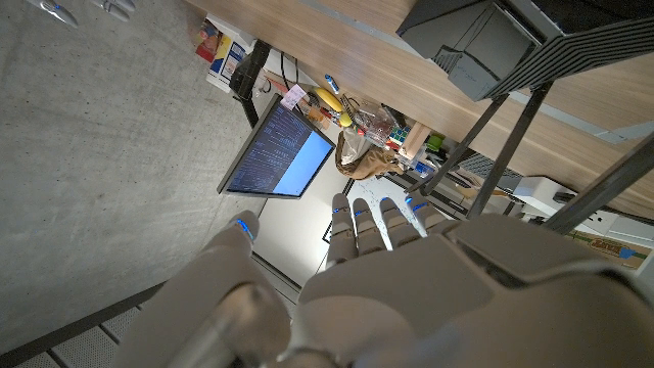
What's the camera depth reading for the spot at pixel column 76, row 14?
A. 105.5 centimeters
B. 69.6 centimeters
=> B
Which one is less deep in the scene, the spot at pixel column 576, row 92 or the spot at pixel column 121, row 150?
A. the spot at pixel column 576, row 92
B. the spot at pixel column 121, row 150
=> A
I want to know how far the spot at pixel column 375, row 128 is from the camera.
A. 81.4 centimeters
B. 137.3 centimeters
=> A
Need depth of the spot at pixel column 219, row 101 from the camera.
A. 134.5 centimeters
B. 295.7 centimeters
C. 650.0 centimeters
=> A
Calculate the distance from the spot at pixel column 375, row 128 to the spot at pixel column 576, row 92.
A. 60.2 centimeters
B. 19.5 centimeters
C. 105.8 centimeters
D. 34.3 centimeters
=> A
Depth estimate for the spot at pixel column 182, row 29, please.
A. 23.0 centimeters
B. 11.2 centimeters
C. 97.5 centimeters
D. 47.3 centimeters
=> C
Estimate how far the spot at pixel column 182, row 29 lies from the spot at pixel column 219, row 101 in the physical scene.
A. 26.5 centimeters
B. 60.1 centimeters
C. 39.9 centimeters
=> C
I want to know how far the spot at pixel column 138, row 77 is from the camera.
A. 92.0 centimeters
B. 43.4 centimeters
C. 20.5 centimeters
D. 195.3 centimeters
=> A
